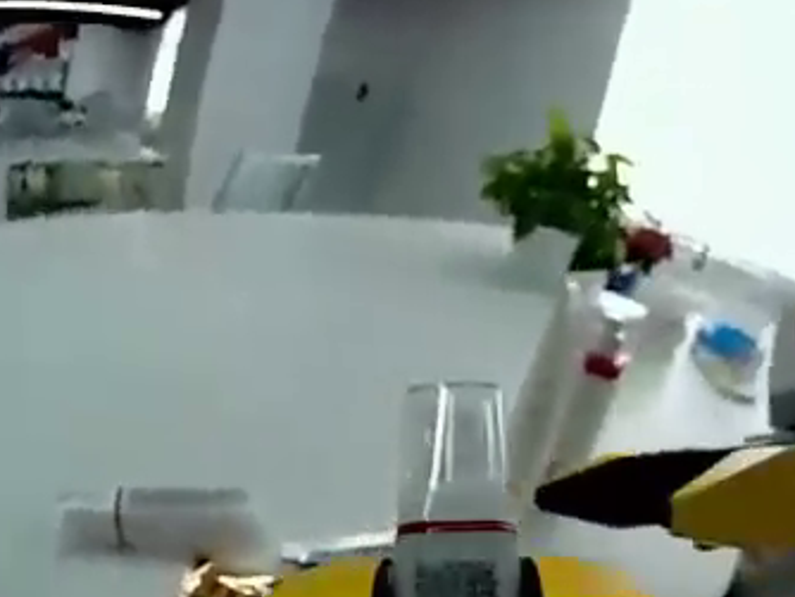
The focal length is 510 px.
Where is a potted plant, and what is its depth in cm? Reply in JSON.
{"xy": [565, 186], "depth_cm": 103.3}
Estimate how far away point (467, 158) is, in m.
2.77
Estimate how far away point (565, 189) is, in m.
1.03
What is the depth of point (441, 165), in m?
2.87
